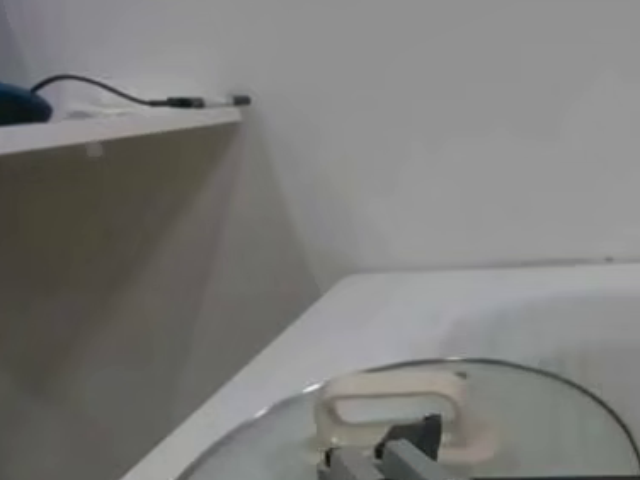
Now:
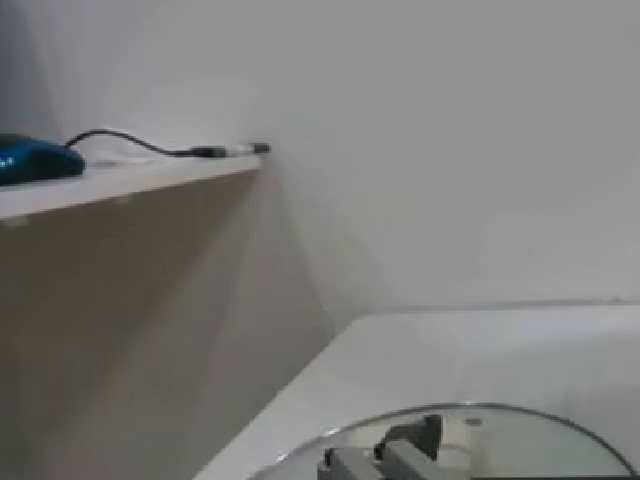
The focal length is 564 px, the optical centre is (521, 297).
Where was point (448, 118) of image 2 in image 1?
[435, 68]
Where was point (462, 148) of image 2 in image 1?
[450, 101]
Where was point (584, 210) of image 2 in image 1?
[576, 166]
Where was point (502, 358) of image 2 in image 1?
[491, 315]
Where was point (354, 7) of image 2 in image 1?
out of view
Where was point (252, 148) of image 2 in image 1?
[232, 100]
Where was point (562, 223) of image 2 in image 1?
[554, 180]
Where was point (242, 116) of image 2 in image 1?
[221, 66]
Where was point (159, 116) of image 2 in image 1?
[133, 66]
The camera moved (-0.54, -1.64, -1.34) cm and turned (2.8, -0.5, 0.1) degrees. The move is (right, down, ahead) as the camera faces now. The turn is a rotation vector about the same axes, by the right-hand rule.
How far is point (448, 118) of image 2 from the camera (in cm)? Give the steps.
Same point in image 1: (435, 68)
Lens distortion: small
Without the rotation = (435, 68) rotated by (-2.8, 0.5, -0.1) degrees = (441, 100)
Shift in y = 100 − 118 = -18 px
Pixels from centre = 100 − 297 = -197 px
Depth = (focal length × move down − pixels from centre × move ahead) ÷ shift = (564 × (-1.64) − (-197) × (-1.34)) ÷ (-18) = (-924.96 − 263.98) ÷ (-18) = -1188.94 ÷ (-18) = 66.1 cm
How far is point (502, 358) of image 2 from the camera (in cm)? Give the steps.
Same point in image 1: (491, 315)
Lens distortion: small
Without the rotation = (491, 315) rotated by (-2.8, 0.5, -0.1) degrees = (496, 343)
Shift in y = 343 − 358 = -15 px
Pixels from centre = 343 − 297 = 46 px
Depth = (focal length × move down − pixels from centre × move ahead) ÷ shift = (564 × (-1.64) − 46 × (-1.34)) ÷ (-15) = (-924.96 − (-61.64)) ÷ (-15) = -863.32 ÷ (-15) = 57.6 cm
